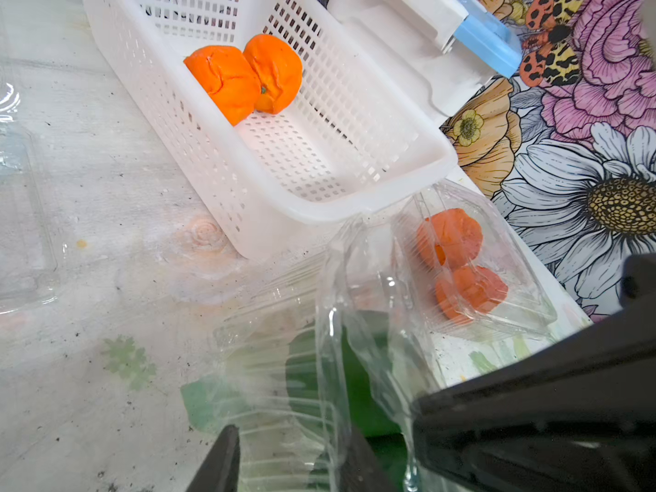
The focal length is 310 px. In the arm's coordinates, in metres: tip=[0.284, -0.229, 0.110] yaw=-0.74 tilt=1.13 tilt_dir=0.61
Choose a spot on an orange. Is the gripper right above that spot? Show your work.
Orange: pixel (220, 67)
Where the gripper would land: (214, 468)
Offset right in the picture ≈ -0.049 m
Offset up in the picture ≈ 0.276 m
Picture right, in the arm's axes = (cos(yaw), sin(yaw)) = (cos(-0.74), sin(-0.74)) = (0.738, -0.674)
Picture up, in the arm's axes = (-sin(yaw), cos(yaw)) = (0.674, 0.738)
Move = offset right × picture right + offset up × picture up = -0.049 × (0.738, -0.674) + 0.276 × (0.674, 0.738) = (0.150, 0.237) m
New position = tip + move = (0.284, -0.229) + (0.150, 0.237) = (0.434, 0.008) m
Length of the move = √(0.150² + 0.237²) = 0.280 m
Lined up (within 0.02 m)? 0.280 ≥ 0.02, so no
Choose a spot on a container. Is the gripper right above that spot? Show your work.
Container: pixel (318, 164)
Where the gripper would land: (214, 468)
Offset right in the picture ≈ 0.081 m
Offset up in the picture ≈ 0.292 m
Picture right, in the arm's axes = (cos(yaw), sin(yaw)) = (cos(-0.74), sin(-0.74)) = (0.738, -0.674)
Picture up, in the arm's axes = (-sin(yaw), cos(yaw)) = (0.674, 0.738)
Move = offset right × picture right + offset up × picture up = 0.081 × (0.738, -0.674) + 0.292 × (0.674, 0.738) = (0.257, 0.161) m
New position = tip + move = (0.284, -0.229) + (0.257, 0.161) = (0.541, -0.068) m
Length of the move = √(0.257² + 0.161²) = 0.303 m
Lined up (within 0.02 m)? 0.303 ≥ 0.02, so no
